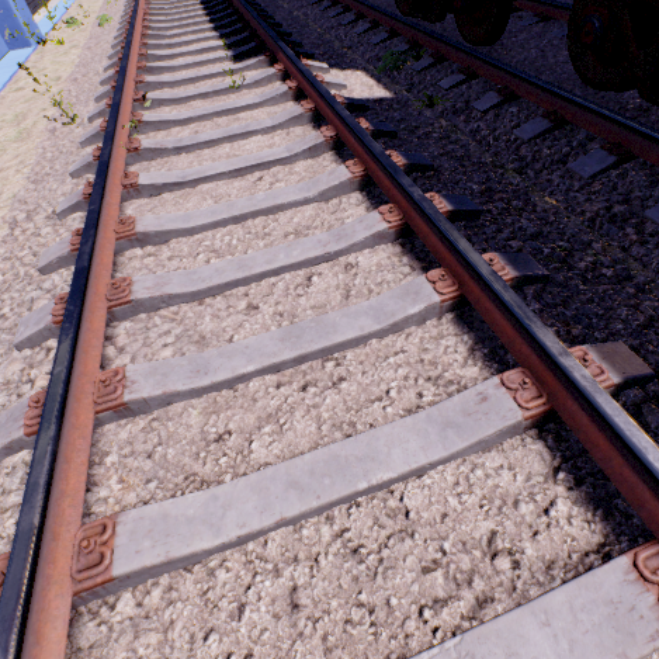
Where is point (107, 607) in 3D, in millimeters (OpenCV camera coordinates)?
(-790, 987, 1783)

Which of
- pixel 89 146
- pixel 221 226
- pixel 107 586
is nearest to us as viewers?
pixel 107 586

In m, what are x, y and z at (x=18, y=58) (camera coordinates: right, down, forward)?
(-6.01, -5.30, 8.64)

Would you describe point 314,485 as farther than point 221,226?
No

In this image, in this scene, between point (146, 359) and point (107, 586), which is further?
point (146, 359)

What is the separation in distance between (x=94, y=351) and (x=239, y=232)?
133cm

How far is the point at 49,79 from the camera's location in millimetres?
7433

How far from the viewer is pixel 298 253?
2925mm

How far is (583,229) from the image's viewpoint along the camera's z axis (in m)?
2.95

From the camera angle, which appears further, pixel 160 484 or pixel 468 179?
pixel 468 179

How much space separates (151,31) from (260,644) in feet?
31.9

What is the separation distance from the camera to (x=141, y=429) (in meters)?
2.28

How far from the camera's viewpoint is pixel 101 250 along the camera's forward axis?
3.05 meters

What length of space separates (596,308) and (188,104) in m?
5.17

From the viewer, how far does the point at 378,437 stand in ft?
6.47

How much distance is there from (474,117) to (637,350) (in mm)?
3094

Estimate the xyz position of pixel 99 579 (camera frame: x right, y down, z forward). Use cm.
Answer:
(-79, 86, 171)

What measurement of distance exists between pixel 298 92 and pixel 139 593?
493 centimetres

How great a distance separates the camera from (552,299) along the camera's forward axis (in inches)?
95.8

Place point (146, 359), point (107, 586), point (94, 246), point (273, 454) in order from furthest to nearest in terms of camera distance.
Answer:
point (94, 246)
point (146, 359)
point (273, 454)
point (107, 586)

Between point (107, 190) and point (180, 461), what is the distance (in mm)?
2496

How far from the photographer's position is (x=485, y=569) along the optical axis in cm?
167

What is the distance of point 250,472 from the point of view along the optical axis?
205cm
